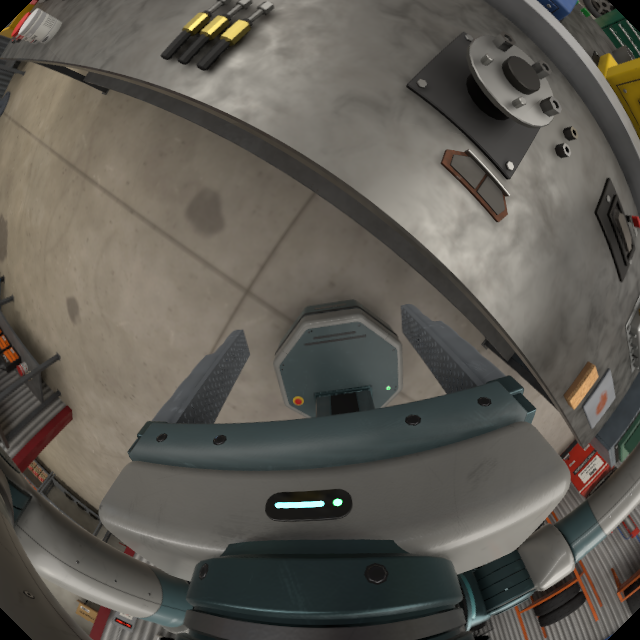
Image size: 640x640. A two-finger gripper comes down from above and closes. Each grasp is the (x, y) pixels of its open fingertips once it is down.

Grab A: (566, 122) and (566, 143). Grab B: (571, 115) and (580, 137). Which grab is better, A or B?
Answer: A

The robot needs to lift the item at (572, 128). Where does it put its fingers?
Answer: [[563, 123], [572, 145]]

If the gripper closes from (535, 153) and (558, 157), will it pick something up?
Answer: No

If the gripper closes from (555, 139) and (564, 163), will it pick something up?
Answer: Yes

